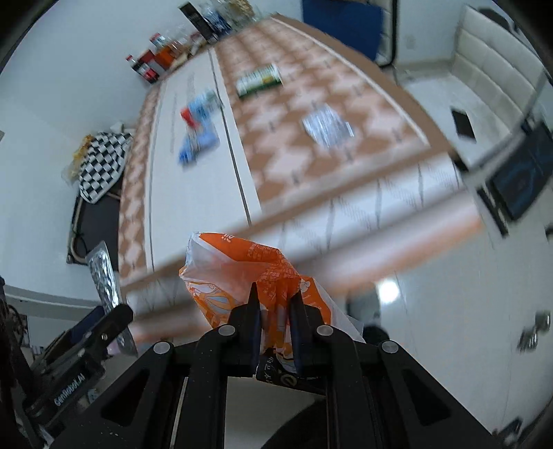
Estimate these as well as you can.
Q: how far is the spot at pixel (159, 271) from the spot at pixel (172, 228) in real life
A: Close to 8.7 centimetres.
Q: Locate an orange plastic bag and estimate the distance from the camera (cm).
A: (238, 272), 11.5 centimetres
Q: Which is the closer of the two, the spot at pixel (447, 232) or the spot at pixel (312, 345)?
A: The spot at pixel (312, 345) is the nearer one.
